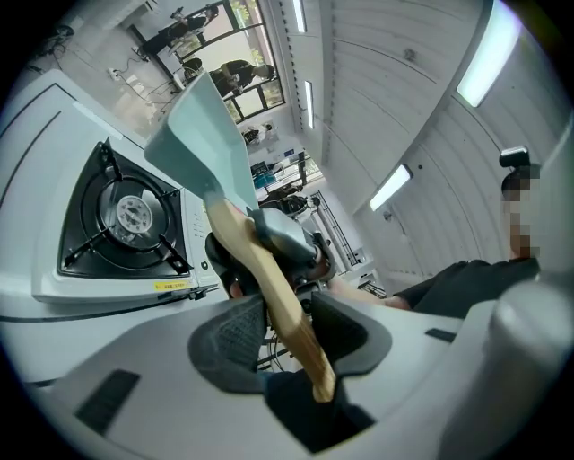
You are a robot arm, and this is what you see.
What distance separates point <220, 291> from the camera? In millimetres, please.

Estimated at 390 millimetres.

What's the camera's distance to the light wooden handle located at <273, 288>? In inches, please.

Maybe 3.3 inches.

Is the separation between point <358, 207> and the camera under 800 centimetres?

yep

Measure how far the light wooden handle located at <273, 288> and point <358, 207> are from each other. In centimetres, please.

Roughly 359.3 centimetres in a straight line.

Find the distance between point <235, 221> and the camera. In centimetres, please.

Point <235, 221> sits about 9.8 centimetres away.

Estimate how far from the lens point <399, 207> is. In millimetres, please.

Roughly 2004 millimetres.

